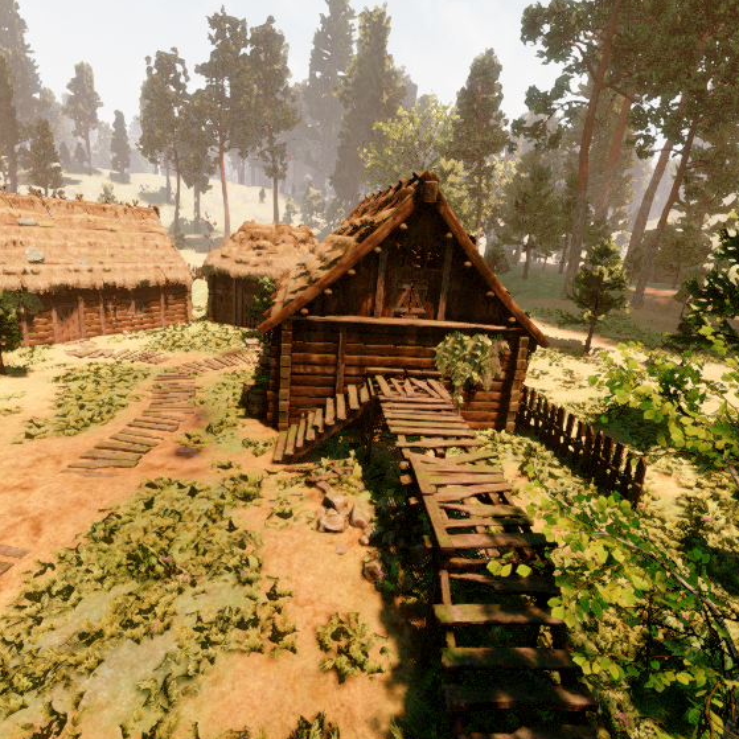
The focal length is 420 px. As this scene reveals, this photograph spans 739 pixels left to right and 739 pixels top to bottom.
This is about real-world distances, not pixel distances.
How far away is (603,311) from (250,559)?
24.0m

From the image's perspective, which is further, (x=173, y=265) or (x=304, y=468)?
(x=173, y=265)

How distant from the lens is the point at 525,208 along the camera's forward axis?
42.9 meters

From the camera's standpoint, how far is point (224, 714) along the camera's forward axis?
564cm

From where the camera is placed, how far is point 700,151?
104ft

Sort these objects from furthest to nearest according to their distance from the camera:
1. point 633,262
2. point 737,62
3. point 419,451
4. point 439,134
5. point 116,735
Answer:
point 439,134
point 633,262
point 737,62
point 419,451
point 116,735

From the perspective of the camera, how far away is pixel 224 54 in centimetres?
6537

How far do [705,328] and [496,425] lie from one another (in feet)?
36.7

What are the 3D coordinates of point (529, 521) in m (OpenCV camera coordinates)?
(2.42, 2.29, 6.61)

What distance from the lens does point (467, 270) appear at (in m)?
13.5

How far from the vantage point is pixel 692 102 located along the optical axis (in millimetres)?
27308

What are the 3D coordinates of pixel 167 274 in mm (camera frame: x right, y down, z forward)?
(-13585, -6425, 27696)

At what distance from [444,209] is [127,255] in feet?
74.7

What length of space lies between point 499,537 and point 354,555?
3.00 meters

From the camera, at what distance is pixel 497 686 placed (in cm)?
508

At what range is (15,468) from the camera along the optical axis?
10.3 m

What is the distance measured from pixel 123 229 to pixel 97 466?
2212cm

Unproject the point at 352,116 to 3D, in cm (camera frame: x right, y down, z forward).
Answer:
(-331, -4768, 7759)

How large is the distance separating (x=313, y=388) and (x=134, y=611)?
776cm

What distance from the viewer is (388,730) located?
5.57 meters

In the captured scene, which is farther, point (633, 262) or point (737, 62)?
point (633, 262)

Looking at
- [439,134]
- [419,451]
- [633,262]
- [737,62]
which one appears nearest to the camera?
[419,451]
